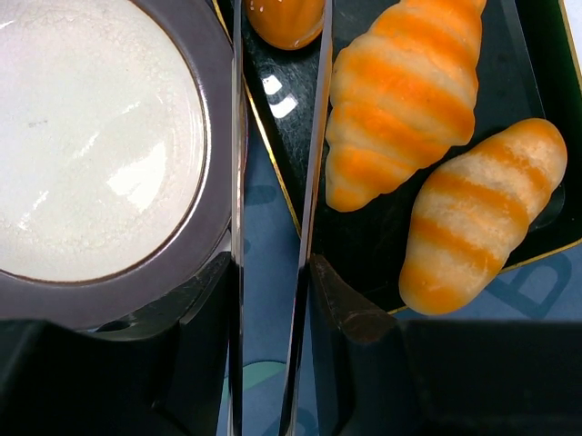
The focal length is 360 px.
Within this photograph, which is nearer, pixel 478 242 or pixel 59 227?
pixel 478 242

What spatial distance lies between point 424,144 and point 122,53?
175 mm

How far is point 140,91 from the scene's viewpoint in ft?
0.67

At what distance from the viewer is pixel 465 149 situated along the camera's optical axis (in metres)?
0.22

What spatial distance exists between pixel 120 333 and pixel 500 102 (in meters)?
0.25

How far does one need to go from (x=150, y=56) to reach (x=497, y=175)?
20.3 cm

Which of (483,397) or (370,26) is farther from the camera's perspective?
(370,26)

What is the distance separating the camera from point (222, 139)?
0.654 ft

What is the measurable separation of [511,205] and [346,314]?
0.15 metres

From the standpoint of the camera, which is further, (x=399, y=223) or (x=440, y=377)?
(x=399, y=223)

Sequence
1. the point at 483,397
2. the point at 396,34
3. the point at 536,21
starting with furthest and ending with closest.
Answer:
1. the point at 536,21
2. the point at 396,34
3. the point at 483,397

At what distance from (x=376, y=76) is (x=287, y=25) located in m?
0.06

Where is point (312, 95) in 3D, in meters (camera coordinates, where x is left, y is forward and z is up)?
(-0.017, 0.214, 0.076)

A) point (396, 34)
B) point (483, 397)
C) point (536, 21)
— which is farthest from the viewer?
point (536, 21)

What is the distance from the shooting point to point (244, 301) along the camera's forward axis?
0.23m

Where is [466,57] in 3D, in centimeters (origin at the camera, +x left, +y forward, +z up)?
(-9.1, 17.7, 8.2)

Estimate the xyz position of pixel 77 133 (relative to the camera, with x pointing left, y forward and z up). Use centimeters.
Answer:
(12.1, 20.8, 5.2)

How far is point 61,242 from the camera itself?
21.4 cm

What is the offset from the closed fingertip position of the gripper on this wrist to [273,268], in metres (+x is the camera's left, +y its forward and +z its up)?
(0.001, 0.075, -0.013)

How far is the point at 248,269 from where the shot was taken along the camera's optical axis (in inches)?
8.82

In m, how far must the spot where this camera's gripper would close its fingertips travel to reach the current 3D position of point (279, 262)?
0.07

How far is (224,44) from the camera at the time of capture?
0.19 metres

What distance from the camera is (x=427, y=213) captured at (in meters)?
0.20

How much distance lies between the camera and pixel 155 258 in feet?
0.69

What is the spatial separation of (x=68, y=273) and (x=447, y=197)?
0.737 feet

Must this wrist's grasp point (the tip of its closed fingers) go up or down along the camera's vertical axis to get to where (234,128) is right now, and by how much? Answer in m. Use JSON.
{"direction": "up", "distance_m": 0.068}

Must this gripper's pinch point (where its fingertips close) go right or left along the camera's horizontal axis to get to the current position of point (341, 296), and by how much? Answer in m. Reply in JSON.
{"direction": "right", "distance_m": 0.021}
